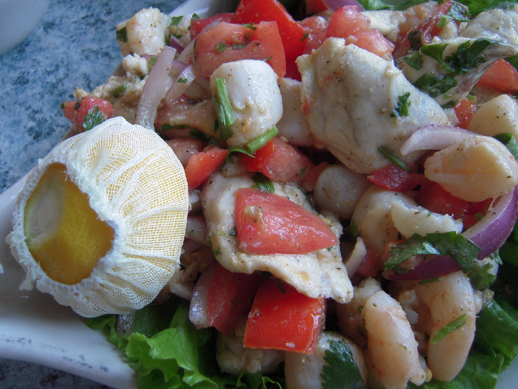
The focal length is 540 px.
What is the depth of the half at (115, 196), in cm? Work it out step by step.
Edges: (114, 117), (114, 313)
Physical span ≈ 6.2 cm
Span in pixels = 313 − 117 = 196 px
Depth = focal length × physical span ÷ span in pixels = 540 × 6.2 ÷ 196 = 17.1 cm
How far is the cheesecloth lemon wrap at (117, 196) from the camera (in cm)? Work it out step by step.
Edges: (98, 125), (96, 317)
Physical span ≈ 6.0 cm
Span in pixels = √((98 − 96)² + (317 − 125)²) = 192 px
Depth = focal length × physical span ÷ span in pixels = 540 × 6.0 ÷ 192 = 16.9 cm
